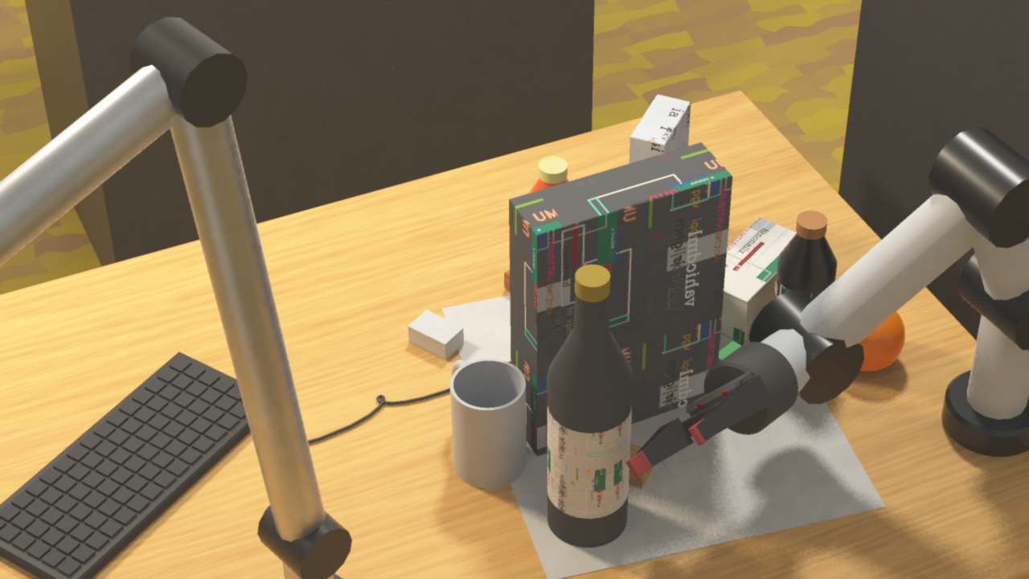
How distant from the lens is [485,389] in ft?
6.454

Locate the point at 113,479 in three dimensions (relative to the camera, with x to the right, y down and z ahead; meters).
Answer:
(-0.386, 0.183, 1.950)

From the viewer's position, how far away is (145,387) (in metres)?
2.047

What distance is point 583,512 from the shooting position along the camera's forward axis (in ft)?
6.130

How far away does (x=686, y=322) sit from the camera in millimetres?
1967

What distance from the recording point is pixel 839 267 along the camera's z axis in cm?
220.9

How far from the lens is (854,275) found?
185.8 centimetres

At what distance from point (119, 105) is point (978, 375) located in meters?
0.953

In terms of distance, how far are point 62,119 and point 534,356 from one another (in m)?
1.841

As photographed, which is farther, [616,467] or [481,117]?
[481,117]

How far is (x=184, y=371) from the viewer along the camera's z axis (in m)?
2.070

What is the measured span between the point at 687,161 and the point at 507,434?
1.011 feet

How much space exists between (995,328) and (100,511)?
863mm

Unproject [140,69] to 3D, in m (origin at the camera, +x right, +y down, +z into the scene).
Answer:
(-0.256, -0.151, 1.389)

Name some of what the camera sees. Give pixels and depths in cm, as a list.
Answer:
- keyboard [123,471]: 195.7 cm
- box [648,264]: 189.4 cm

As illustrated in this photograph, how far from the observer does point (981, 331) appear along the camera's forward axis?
6.349 feet

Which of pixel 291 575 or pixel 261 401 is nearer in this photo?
pixel 261 401

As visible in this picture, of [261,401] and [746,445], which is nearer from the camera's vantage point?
[261,401]
